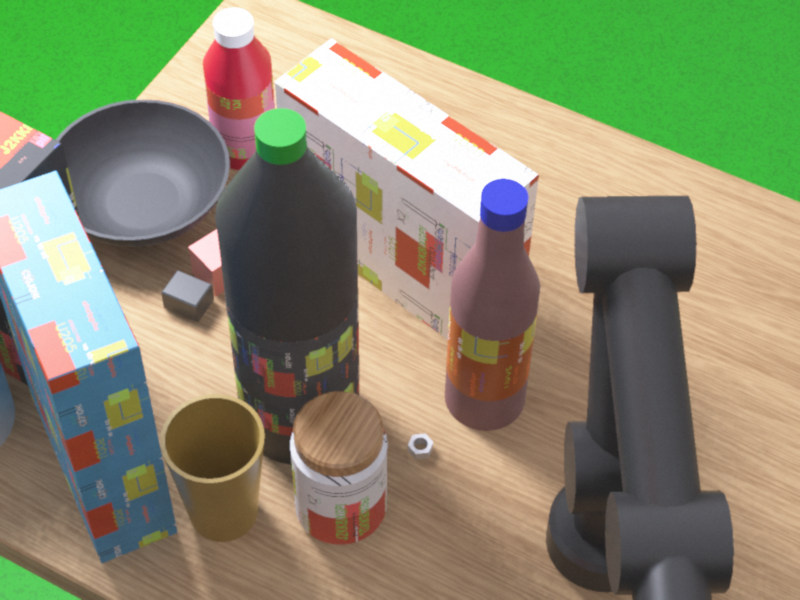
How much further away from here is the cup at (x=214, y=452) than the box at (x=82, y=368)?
186 mm

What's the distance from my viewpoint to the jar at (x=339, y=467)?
1056 mm

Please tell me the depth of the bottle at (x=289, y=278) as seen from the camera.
999 mm

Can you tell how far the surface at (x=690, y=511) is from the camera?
937 mm

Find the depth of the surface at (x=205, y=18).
2610 mm

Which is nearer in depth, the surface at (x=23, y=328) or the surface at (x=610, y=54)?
the surface at (x=23, y=328)

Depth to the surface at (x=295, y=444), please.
1070 mm

